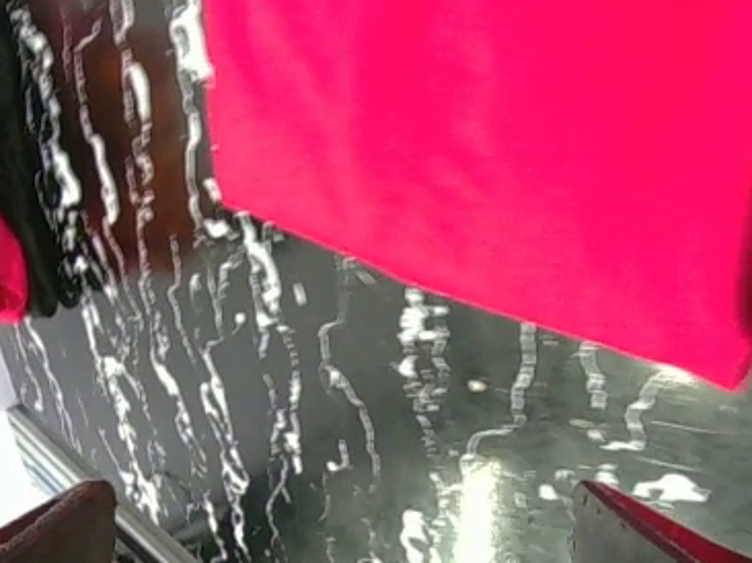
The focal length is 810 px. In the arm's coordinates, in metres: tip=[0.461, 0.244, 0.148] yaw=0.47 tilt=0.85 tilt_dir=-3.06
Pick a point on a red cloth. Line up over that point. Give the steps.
Red cloth: at (537, 101)
Where the gripper would land: (628, 312)
Offset right in the image ≈ -0.030 m
Offset up in the image ≈ 0.049 m
Image right, in the arm's axes = (cos(yaw), sin(yaw)) = (cos(0.47), sin(0.47)) = (0.892, 0.453)
Image up, in the arm's axes = (-sin(yaw), cos(yaw)) = (-0.453, 0.892)
Move = offset right × image right + offset up × image up = -0.030 × (0.892, 0.453) + 0.049 × (-0.453, 0.892) = (-0.049, 0.030) m
New position = tip + move = (0.461, 0.244) + (-0.049, 0.030) = (0.412, 0.274) m
Distance to move = √((-0.049)² + 0.030²) = 0.057 m
Lined up before the move (within 0.02 m)? 0.057 ≥ 0.02, so no
